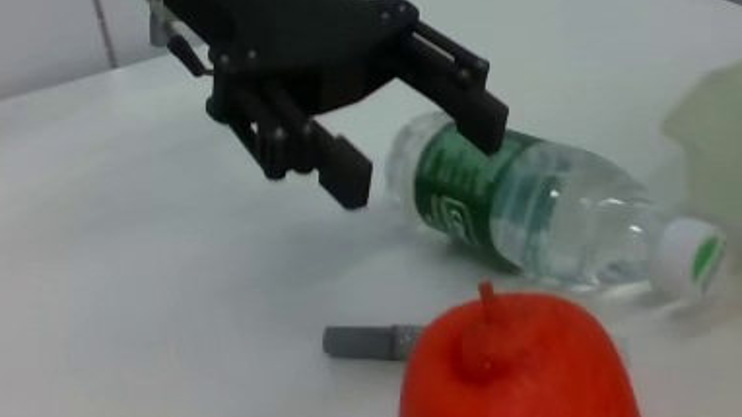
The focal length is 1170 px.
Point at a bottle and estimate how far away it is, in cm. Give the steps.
Position in the image: (548, 206)
Edges: (536, 276), (573, 148)
Size in pixels = sqrt((573 - 536)^2 + (276 - 148)^2) = 133 px
Physical size: about 6.0 cm
Depth = focal length * physical size / size in pixels = 1170 * 6.0 / 133 = 52.8 cm
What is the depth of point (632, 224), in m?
0.497
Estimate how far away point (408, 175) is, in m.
0.572
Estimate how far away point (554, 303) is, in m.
0.427
